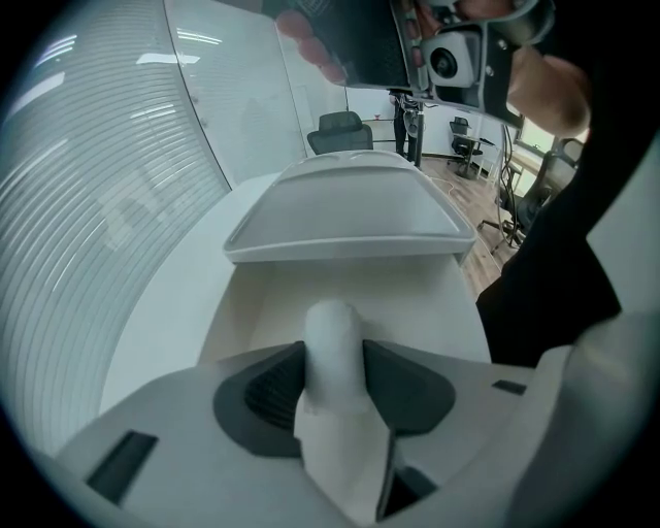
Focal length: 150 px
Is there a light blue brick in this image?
No
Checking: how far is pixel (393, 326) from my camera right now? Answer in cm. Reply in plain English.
The estimated depth of pixel (393, 326) from the camera is 14.3 cm.
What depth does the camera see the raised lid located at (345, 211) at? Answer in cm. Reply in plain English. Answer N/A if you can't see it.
The depth of the raised lid located at (345, 211) is 11.8 cm.
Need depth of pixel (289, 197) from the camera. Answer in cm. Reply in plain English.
The photo places pixel (289, 197) at a depth of 15.5 cm.
